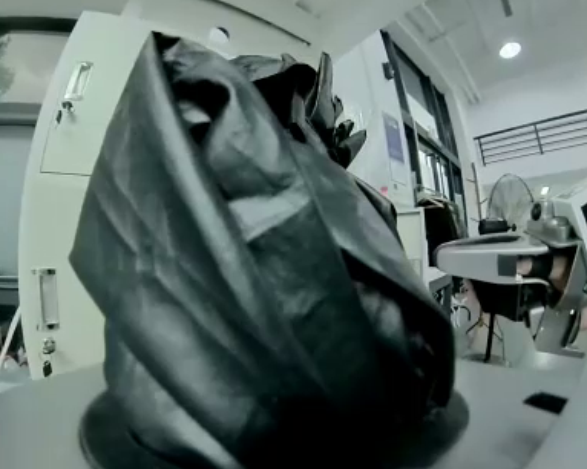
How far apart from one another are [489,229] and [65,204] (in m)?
2.075

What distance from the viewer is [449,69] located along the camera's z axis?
374.1cm

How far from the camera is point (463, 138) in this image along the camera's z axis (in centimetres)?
406.4

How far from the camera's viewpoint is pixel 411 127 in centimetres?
273.4

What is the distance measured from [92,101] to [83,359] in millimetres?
519

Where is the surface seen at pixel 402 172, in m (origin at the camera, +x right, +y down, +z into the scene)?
(0.987, -0.555, 1.962)

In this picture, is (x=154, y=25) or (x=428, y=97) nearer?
(x=154, y=25)

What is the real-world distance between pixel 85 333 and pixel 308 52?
1.916 m

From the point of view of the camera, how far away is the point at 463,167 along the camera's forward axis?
162.24 inches

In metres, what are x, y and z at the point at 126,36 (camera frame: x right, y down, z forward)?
(-0.404, -0.491, 0.376)

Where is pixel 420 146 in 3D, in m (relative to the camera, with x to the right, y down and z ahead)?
(1.826, -1.241, 2.976)

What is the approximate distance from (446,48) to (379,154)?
391.3 cm

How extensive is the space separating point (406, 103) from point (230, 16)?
266.2 centimetres

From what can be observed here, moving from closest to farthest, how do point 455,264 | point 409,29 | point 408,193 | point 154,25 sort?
point 455,264 < point 154,25 < point 408,193 < point 409,29

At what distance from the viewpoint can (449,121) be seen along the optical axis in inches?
165.27

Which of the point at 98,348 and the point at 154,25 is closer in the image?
the point at 98,348

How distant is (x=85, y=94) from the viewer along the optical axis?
1.097 ft

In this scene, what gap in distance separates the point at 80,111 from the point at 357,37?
5.794 ft

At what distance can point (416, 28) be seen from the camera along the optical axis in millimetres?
2999

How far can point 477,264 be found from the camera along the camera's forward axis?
0.175 meters

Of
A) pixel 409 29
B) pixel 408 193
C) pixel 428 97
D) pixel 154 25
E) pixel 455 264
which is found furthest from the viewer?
pixel 428 97

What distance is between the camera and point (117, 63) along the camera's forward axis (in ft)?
1.217

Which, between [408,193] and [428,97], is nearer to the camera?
[408,193]
